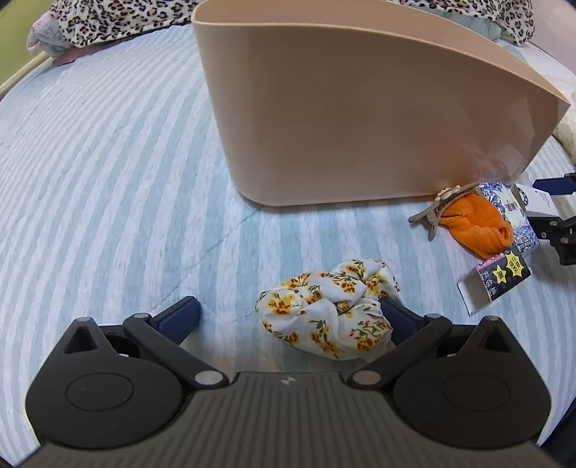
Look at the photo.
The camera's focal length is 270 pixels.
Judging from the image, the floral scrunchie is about 2.3 inches long.
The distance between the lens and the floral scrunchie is 4.3 inches.
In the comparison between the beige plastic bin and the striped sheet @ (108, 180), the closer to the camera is the beige plastic bin.
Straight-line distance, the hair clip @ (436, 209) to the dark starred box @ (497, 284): 2.6 inches.
